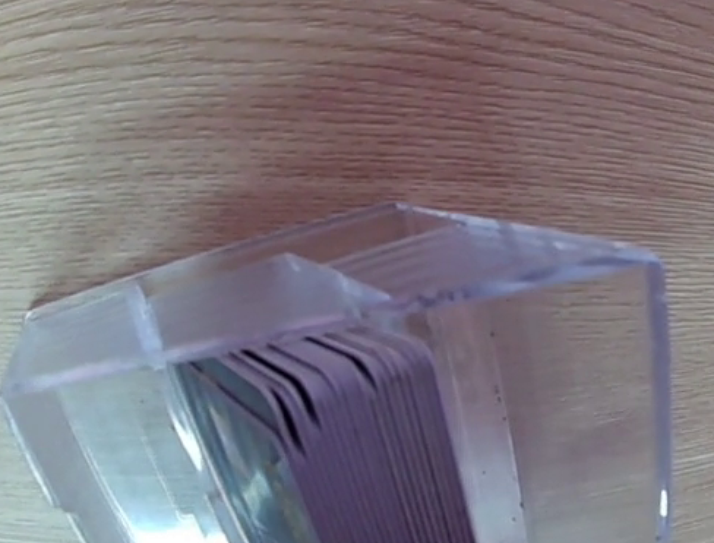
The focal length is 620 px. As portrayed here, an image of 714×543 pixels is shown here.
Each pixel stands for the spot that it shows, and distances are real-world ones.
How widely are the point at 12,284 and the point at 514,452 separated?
5.10 inches

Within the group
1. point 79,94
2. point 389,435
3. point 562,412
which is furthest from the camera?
point 562,412

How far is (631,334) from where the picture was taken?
0.141 m

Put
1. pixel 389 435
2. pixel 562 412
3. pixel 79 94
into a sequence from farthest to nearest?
pixel 562 412
pixel 79 94
pixel 389 435

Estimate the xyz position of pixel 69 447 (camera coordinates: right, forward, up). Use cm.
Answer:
(-7.2, 13.6, -4.2)

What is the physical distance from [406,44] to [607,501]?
0.130 m

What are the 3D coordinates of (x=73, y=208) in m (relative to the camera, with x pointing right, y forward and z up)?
(-0.063, 0.125, 0.015)

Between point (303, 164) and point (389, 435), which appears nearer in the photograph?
point (389, 435)

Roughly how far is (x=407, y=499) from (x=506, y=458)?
79 mm

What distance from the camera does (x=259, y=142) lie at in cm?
12.5

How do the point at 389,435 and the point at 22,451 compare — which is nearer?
the point at 389,435

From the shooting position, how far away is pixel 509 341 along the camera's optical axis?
13.9 cm

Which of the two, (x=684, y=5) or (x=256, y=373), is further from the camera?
(x=684, y=5)

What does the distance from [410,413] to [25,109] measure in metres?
0.108

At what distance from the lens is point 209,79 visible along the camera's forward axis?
0.397ft

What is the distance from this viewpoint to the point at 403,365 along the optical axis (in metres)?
0.073

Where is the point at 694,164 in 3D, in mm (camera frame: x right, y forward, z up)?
(81, 132, 27)

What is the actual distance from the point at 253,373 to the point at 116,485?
3.33 inches

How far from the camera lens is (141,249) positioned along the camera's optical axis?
0.128m

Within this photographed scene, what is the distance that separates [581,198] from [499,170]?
2.1 cm

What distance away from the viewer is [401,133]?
127mm

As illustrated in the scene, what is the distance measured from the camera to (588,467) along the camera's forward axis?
150mm

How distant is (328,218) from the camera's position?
0.130 m
